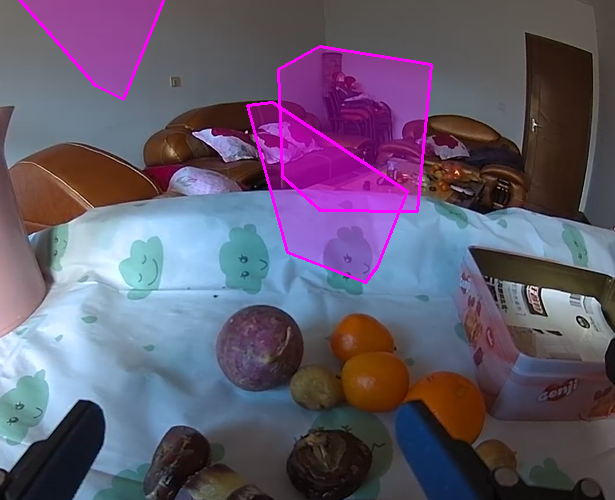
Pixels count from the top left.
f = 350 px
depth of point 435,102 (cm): 388.0
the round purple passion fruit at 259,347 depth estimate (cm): 17.6
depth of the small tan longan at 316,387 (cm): 17.9
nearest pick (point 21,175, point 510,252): point 510,252
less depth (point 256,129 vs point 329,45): point 256,129
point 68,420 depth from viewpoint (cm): 7.1
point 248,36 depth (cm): 306.0
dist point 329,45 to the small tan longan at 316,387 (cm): 496.6
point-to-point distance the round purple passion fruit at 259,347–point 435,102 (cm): 447.5
